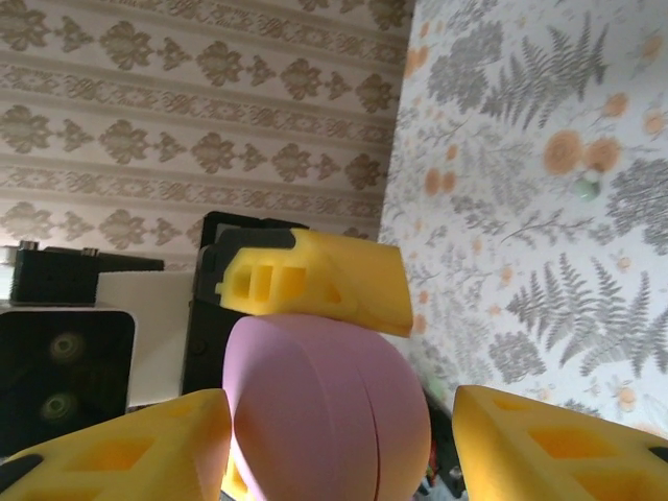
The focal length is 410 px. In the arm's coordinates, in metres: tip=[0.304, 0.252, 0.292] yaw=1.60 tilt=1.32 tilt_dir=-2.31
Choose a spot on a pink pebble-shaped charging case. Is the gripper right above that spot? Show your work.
Pink pebble-shaped charging case: pixel (328, 404)
Spot straight below the gripper: (342, 405)
Gap right in the image ≈ 0.022 m (measured in the arm's xy plane; from this camera angle, the point appears left of the landing spot)
Gap up in the image ≈ 0.001 m
Image right, in the arm's axes = (cos(yaw), sin(yaw)) = (cos(1.60), sin(1.60)) = (-0.029, 1.000)
Image up, in the arm's axes = (-sin(yaw), cos(yaw)) = (-1.000, -0.029)
Move = gap right · image right + gap up · image up = 0.022 · (-0.029, 1.000) + 0.001 · (-1.000, -0.029) = (-0.002, 0.022) m
Goal = tip + move = (0.304, 0.252) + (-0.002, 0.022) = (0.302, 0.274) m
Distance to move = √((-0.002)² + 0.022²) = 0.022 m
Lined up (within 0.02 m)? 0.022 ≥ 0.02, so no
